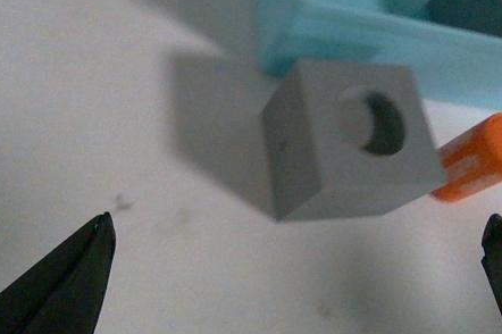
Query: Which one's nearer to the gripper jaws — the cube at pixel (351, 150) or the cylinder at pixel (494, 151)? Answer in a sentence.
Result: Go with the cube.
